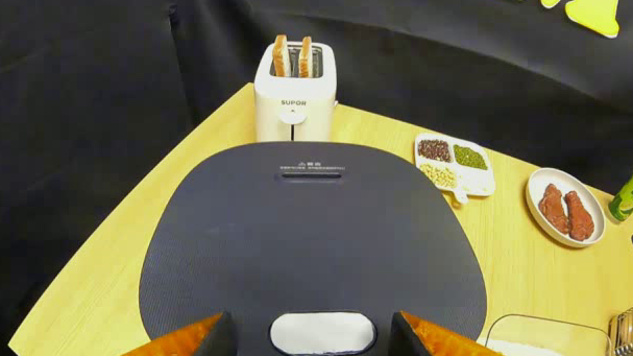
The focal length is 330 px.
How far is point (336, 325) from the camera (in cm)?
14.2
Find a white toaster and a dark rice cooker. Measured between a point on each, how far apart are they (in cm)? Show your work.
White toaster: pixel (294, 88), depth: about 42.3 cm
Dark rice cooker: pixel (307, 234), depth: about 17.9 cm
Gap in the image plane: about 18.1 cm
Depth gap = 42.3 - 17.9 = 24.4 cm
Total distance = sqrt(gap in the image plane^2 + depth gap^2) = sqrt(18.1^2 + 24.4^2) = 30.4 cm
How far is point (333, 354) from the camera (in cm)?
13.1
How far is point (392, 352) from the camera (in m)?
0.129
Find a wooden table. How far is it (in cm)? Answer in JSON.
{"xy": [98, 307], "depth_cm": 30.6}
